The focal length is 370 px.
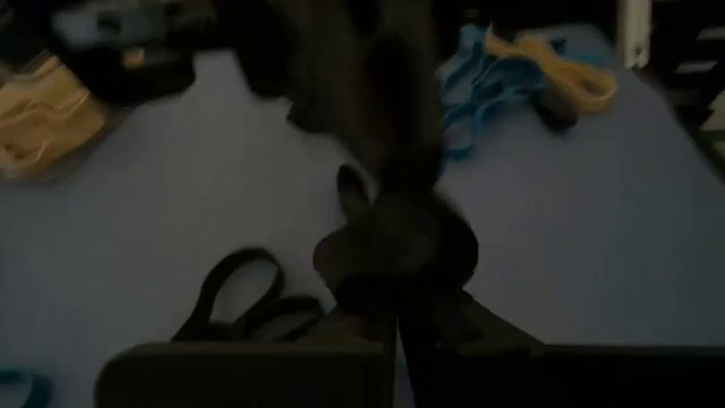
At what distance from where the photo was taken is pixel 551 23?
457 mm

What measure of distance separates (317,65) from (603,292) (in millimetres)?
244

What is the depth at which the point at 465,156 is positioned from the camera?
322 mm

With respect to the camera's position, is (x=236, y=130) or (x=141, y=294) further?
(x=236, y=130)

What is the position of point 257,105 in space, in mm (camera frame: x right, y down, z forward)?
(-120, -113, 407)

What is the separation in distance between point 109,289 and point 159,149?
16.0 centimetres

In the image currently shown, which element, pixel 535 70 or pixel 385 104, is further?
pixel 535 70

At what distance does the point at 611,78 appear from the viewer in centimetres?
34.9

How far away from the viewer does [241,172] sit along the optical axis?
33.9cm

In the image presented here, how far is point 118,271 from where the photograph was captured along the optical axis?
0.922 ft

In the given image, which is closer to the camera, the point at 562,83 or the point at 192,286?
the point at 192,286

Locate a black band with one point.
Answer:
[390, 245]

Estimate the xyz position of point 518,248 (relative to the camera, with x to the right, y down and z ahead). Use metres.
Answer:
(0.110, 0.030, 0.262)

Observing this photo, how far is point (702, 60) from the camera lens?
1.669ft

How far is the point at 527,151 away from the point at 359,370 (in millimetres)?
328

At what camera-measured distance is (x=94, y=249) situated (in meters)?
0.297

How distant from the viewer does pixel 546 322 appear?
22.7 cm

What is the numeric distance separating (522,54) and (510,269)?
0.758ft
